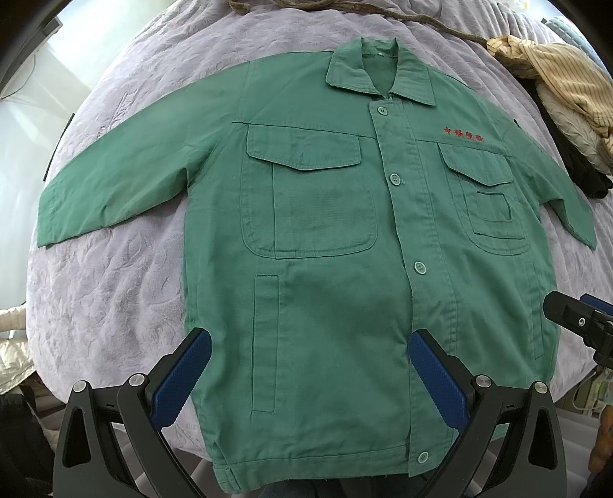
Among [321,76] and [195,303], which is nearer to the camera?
[195,303]

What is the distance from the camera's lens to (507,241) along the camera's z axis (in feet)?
0.76

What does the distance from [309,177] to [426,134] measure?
7.42 inches

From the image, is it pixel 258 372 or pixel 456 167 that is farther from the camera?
pixel 456 167

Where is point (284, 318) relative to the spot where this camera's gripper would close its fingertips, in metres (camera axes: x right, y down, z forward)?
(-0.022, 0.021, 0.091)

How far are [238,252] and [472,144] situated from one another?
360 millimetres

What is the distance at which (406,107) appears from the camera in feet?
0.91

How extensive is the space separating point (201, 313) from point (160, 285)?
0.239 feet

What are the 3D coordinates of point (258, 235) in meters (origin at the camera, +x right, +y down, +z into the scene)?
(-0.049, -0.024, 0.233)

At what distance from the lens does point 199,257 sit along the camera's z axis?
22.1 cm

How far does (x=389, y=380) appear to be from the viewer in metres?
0.20

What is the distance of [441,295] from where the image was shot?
219 millimetres

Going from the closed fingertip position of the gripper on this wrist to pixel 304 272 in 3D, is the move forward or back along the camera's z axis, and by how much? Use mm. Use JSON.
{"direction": "forward", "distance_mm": 97}

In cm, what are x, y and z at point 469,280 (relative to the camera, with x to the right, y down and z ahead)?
(18.7, 2.5, 22.5)

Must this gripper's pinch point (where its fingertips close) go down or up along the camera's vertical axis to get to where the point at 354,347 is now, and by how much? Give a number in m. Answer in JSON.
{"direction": "down", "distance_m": 0.050}

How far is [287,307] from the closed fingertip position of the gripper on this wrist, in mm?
95

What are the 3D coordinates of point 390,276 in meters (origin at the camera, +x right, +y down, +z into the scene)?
(0.083, 0.017, 0.226)

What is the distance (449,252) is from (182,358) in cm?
26.6

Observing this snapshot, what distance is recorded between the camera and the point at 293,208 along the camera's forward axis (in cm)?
24.0

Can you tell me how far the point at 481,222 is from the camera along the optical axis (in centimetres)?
24.1

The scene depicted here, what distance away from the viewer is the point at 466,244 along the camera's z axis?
0.23 meters

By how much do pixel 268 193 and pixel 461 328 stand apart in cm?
25.7

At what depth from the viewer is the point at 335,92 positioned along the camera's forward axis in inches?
10.72

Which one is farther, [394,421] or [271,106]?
[271,106]

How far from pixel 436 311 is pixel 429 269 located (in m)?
0.05
